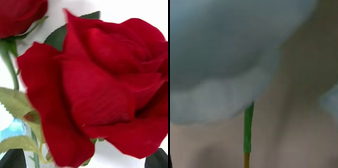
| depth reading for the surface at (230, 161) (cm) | 13.0 |
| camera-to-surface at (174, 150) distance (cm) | 13.7 |
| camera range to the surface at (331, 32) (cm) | 11.6 |
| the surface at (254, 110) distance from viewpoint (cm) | 12.6 |
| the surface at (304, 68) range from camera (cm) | 12.0 |
